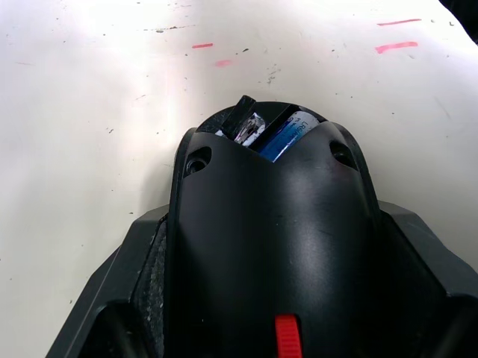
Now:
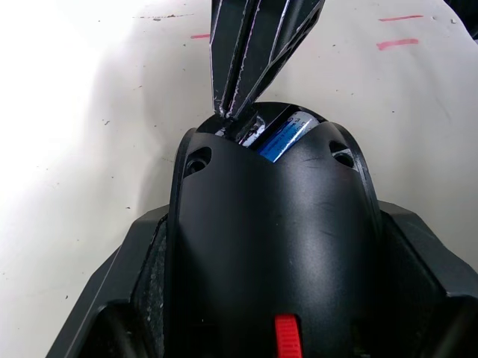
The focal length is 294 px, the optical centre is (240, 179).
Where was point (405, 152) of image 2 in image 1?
[406, 153]
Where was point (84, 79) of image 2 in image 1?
[90, 89]
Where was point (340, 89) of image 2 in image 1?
[339, 93]
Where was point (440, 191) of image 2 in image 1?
[442, 191]
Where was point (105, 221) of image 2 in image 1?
[107, 225]
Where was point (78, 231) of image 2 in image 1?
[80, 236]
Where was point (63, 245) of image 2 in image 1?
[66, 250]
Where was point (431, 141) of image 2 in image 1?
[431, 141]
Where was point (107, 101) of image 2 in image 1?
[111, 109]
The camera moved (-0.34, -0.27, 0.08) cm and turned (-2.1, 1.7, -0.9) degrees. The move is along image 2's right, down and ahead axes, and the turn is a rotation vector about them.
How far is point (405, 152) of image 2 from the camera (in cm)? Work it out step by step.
In image 1: (406, 153)
Lens distortion: small
Corrected for the turn = (406, 153) rotated by (2.1, -1.7, 0.9) degrees = (396, 145)
Shift in x = 396 - 405 = -9 px, too small to triangulate
Estimated depth ≈ 11.0 cm
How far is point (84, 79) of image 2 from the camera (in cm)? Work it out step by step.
In image 1: (90, 89)
Lens distortion: small
Corrected for the turn = (90, 89) rotated by (2.1, -1.7, 0.9) degrees = (78, 73)
Shift in x = 78 - 84 = -6 px, too small to triangulate
Estimated depth ≈ 14.2 cm
